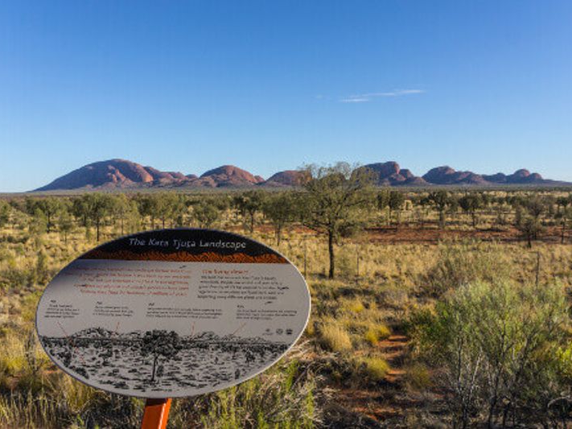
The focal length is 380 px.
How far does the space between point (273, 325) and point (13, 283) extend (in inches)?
670

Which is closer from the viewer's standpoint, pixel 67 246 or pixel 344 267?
pixel 344 267

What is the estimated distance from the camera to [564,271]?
752 inches

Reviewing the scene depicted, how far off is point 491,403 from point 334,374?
2945 millimetres

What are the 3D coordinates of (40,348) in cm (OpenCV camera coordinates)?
(-456, 249, 709)

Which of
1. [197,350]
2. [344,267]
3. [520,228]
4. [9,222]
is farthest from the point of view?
[9,222]

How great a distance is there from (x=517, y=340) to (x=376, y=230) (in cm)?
3949

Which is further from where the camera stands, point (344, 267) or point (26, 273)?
point (344, 267)

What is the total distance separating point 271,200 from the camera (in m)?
36.9

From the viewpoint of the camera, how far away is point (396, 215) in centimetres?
5465

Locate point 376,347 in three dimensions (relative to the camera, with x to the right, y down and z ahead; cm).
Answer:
(213, 313, 888)

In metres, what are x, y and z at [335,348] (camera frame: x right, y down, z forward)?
(1.09, 2.94, 8.30)

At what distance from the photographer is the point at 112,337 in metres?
2.76

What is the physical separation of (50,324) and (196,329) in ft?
3.62

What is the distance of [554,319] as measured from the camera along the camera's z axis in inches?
204

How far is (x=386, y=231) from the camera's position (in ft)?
141

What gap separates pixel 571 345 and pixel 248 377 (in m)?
6.78

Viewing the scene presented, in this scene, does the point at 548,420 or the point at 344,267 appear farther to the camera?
the point at 344,267

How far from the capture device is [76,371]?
102 inches

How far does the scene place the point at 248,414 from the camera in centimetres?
413

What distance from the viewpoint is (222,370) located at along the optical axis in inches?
101

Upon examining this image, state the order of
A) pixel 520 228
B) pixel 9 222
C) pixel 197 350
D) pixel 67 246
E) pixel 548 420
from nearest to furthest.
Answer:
pixel 197 350 < pixel 548 420 < pixel 67 246 < pixel 520 228 < pixel 9 222

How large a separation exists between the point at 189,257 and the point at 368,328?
779cm
